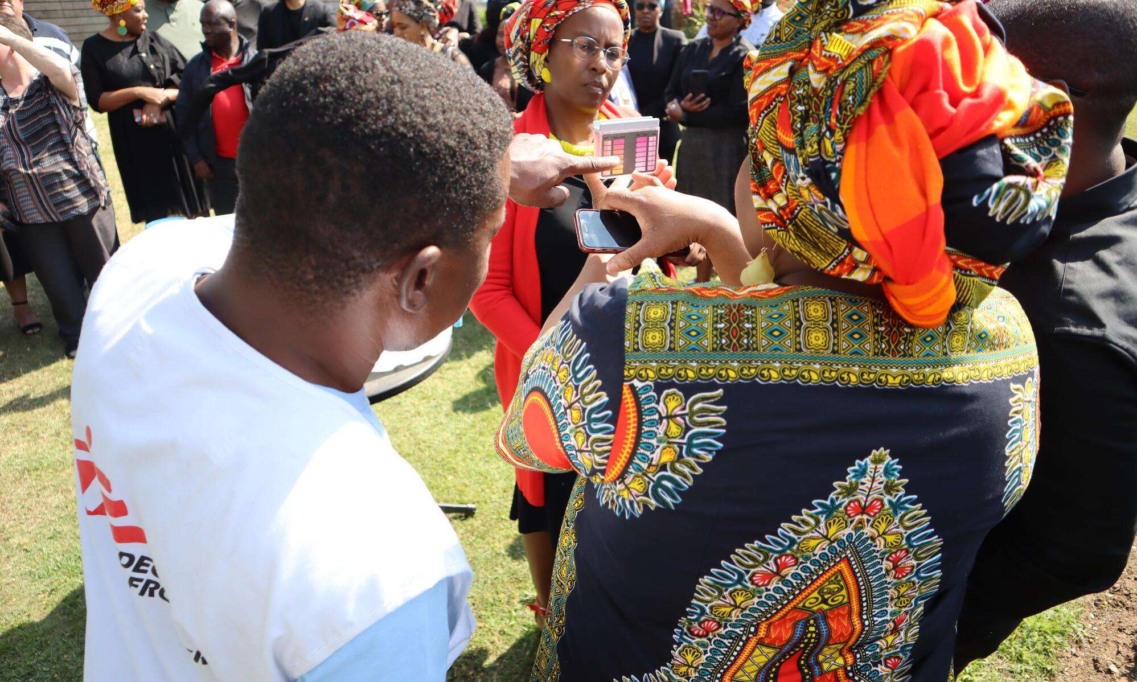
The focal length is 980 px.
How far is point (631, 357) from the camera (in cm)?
107.4
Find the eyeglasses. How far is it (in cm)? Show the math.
Position in the image: (595, 49)
Opposite edges: (561, 38), (627, 61)
Span in pixels = √((627 − 561)² + (61 − 38)²) = 70 px
True span ≈ 13.3 cm
Depth = focal length × true span ÷ span in pixels = 980 × 13.3 ÷ 70 = 186.2 cm
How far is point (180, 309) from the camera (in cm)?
101.1
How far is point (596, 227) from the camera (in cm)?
146.9
